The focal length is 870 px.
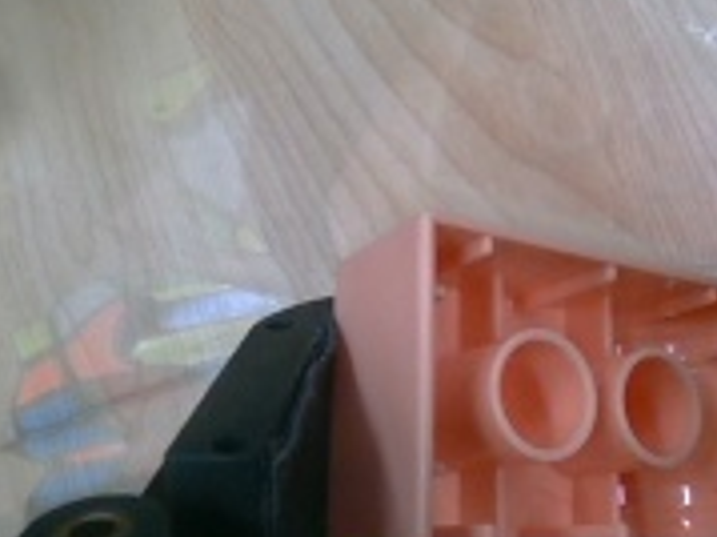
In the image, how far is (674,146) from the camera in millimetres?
207

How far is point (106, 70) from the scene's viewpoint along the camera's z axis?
25.7 centimetres

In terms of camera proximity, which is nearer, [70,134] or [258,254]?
[258,254]

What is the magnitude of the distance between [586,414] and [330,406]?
2.6cm

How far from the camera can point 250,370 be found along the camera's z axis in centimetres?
8.7

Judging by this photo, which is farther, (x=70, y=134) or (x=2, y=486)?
(x=70, y=134)

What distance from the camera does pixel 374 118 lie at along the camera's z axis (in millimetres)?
230

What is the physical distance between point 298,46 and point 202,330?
0.266 feet

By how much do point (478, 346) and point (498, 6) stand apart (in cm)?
16.3

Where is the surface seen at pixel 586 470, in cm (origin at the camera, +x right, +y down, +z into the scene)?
(2.5, 2.2, 9.0)

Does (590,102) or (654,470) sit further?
(590,102)

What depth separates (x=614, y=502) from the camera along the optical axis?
3.54 inches

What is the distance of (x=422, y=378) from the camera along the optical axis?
0.082 metres

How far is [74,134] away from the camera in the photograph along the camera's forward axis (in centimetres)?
25.2

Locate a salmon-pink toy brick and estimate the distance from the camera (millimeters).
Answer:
[562, 402], 89 millimeters

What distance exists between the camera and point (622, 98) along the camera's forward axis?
0.214 metres

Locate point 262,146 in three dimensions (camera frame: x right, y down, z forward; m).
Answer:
(-0.024, -0.032, 0.236)

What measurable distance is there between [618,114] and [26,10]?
173 millimetres
